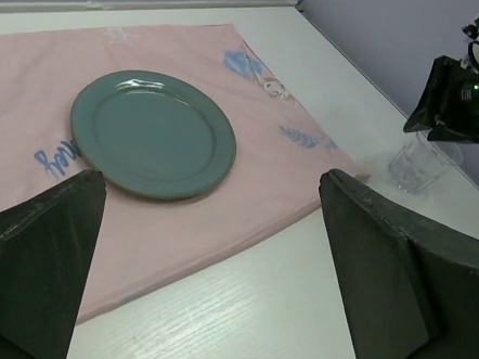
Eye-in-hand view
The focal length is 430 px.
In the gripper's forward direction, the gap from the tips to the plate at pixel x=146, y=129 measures twenty-seven centimetres.
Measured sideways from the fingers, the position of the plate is ten centimetres to the left.
